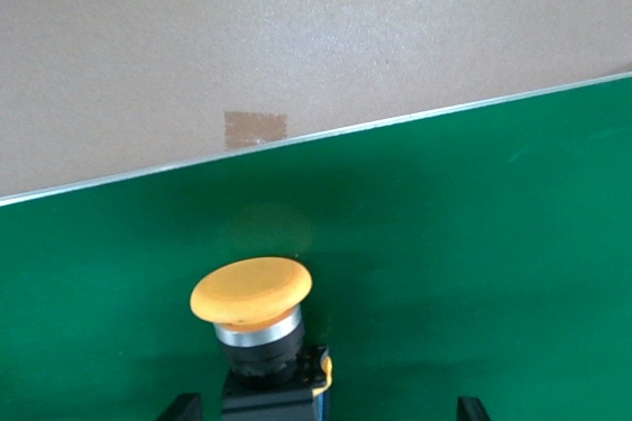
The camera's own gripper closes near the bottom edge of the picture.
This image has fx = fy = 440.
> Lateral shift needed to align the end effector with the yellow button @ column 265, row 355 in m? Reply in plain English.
0.021 m to the left, roughly.
